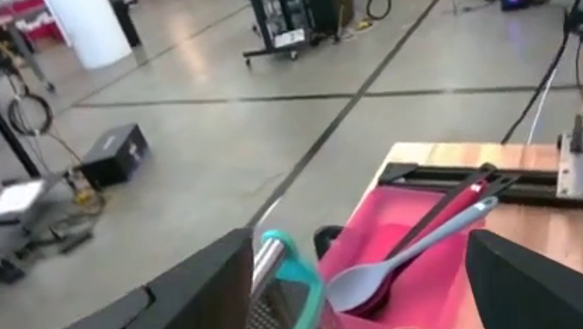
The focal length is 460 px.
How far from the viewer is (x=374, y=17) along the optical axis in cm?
472.3

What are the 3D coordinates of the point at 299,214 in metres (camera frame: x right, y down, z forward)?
(0.046, 0.254, 2.316)

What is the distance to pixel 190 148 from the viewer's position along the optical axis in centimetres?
335.6

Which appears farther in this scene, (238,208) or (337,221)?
(238,208)

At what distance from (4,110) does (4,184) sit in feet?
1.770

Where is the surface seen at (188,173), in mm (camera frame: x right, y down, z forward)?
(-667, 60, 3030)

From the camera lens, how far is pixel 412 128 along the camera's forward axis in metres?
2.718

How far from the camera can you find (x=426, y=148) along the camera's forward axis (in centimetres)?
90.5

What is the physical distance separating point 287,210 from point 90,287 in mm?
1049

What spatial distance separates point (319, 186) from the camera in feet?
8.138

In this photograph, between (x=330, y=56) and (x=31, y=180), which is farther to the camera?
(x=330, y=56)

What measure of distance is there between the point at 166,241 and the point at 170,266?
224 millimetres

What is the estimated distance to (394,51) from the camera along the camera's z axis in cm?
385.7

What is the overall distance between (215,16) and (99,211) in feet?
13.922

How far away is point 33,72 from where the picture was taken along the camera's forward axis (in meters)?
5.906

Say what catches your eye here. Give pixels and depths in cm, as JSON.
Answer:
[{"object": "grey spoon", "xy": [408, 253], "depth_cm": 60.4}]

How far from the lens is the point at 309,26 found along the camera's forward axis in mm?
4572
